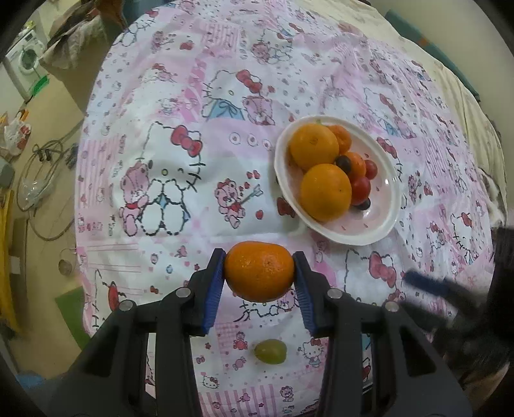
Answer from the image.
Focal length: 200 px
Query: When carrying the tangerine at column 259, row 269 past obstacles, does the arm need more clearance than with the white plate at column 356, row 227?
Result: no
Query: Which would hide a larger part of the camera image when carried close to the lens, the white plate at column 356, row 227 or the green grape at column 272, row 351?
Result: the white plate
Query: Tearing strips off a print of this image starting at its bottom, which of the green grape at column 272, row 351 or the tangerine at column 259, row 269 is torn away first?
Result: the green grape
